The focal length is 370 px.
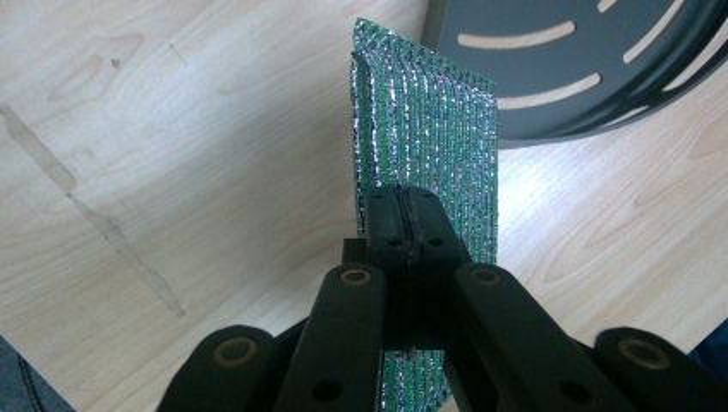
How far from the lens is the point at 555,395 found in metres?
0.047

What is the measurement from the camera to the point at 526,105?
25.2cm

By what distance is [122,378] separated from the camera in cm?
22.0

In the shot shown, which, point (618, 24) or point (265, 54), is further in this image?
point (618, 24)

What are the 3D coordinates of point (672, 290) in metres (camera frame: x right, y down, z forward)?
(0.234, 0.064, 0.281)

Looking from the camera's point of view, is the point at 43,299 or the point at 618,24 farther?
the point at 618,24

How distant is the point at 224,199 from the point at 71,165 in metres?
0.085

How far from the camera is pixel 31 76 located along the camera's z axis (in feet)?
0.667

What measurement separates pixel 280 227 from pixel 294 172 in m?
0.035

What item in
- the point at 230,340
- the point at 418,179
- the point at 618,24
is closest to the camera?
the point at 230,340

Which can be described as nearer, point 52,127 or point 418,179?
point 418,179

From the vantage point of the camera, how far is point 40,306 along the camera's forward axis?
211mm

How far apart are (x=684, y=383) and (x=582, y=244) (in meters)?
0.241

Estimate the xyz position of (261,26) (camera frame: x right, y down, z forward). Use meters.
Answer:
(-0.061, -0.107, 0.222)

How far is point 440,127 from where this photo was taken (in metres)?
0.149

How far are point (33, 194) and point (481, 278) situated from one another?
24.8 cm

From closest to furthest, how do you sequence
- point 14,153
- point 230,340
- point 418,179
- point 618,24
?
point 230,340 < point 418,179 < point 14,153 < point 618,24

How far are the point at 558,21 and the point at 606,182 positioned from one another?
0.386ft

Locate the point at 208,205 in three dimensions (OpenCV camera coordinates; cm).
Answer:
(-9.3, -0.1, 22.2)

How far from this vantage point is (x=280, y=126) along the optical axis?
22.7 cm

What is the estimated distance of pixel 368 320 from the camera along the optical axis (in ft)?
0.204

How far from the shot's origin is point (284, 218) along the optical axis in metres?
0.230

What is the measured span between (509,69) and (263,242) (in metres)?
0.196
